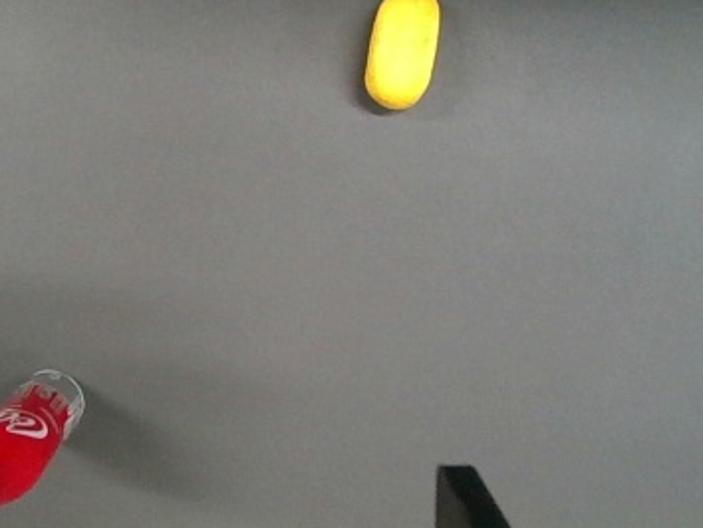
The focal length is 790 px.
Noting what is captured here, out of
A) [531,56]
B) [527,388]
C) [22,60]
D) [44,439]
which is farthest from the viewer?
[527,388]

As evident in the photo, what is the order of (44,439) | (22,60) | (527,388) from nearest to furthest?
(44,439)
(22,60)
(527,388)

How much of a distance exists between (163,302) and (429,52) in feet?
0.854

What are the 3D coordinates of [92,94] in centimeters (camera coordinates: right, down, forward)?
(-18.4, -12.1, 53.9)

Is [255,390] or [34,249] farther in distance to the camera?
[255,390]

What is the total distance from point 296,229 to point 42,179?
0.619ft

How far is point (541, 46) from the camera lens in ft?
1.866

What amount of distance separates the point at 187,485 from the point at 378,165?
0.934 ft

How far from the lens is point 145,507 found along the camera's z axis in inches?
24.02

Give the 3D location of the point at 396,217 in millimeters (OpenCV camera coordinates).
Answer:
(32, -34, 583)

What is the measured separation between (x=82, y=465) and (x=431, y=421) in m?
0.270

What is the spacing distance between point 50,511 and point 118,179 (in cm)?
26.6

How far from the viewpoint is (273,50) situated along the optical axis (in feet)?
1.795

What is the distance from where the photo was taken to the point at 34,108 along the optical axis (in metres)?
0.536

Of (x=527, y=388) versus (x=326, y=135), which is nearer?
(x=326, y=135)

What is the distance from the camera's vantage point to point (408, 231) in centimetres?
58.6

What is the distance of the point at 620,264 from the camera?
611 millimetres

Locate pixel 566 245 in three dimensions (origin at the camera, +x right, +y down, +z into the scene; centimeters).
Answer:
(15.6, -1.5, 60.2)

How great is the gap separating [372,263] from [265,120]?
131 mm

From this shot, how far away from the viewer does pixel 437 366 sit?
61.2 cm

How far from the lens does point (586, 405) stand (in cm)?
63.4

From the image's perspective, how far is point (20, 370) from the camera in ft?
1.888
